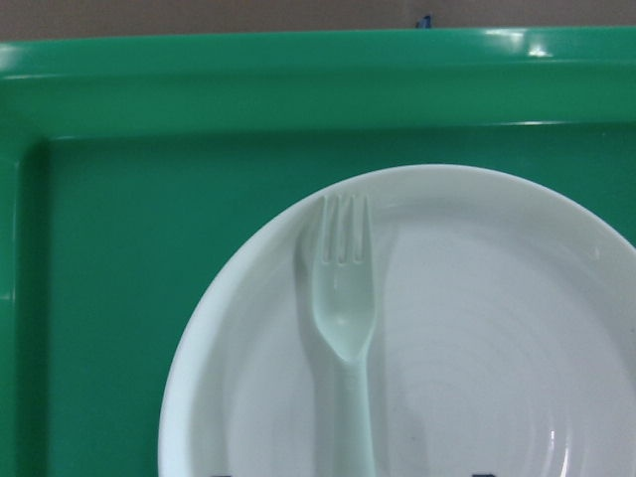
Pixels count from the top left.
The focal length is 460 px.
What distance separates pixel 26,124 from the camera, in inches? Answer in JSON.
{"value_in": 6.5}
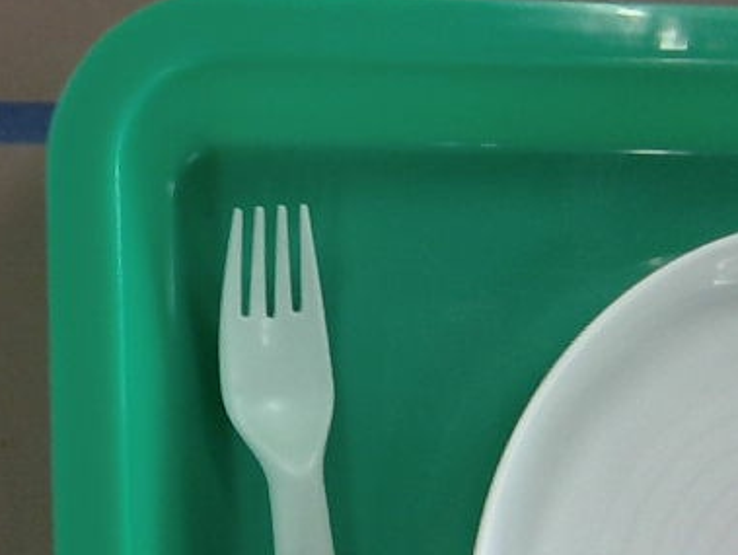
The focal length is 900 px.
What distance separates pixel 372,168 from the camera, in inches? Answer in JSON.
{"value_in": 8.4}
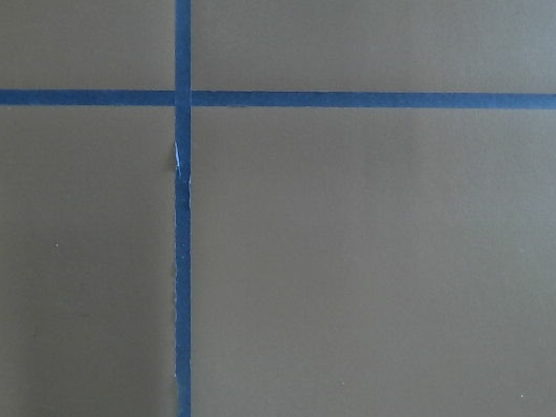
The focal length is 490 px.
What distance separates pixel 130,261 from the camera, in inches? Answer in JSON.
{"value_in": 11.8}
